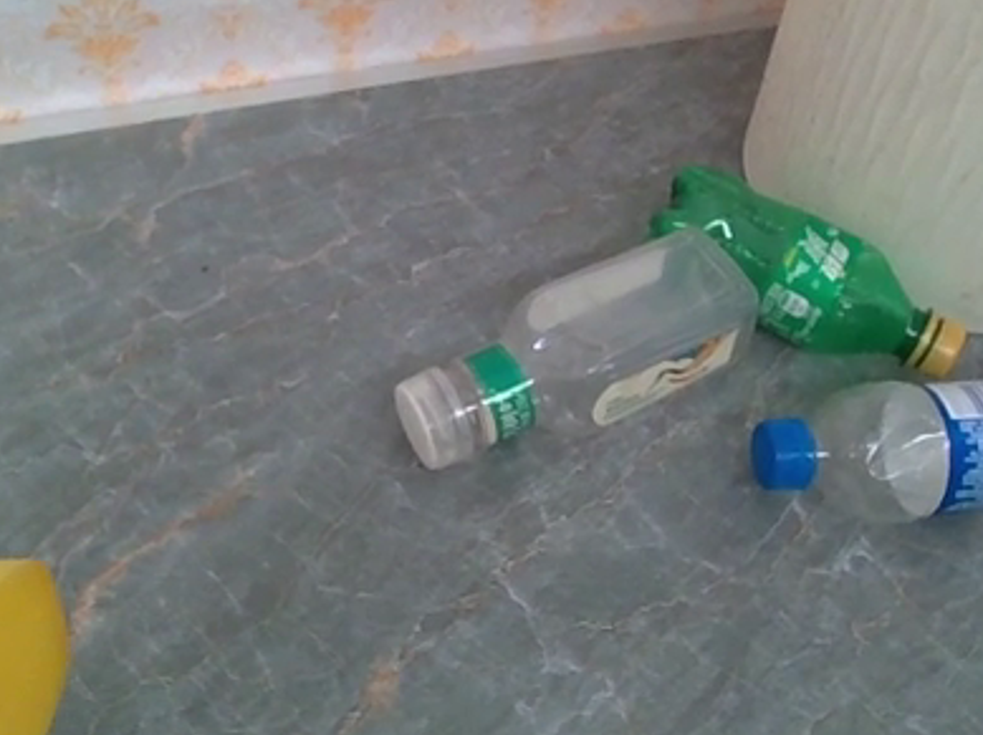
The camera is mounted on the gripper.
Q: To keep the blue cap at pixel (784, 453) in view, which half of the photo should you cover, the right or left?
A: left
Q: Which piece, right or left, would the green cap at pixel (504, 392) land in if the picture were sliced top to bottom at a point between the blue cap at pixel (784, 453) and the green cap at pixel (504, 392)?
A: left
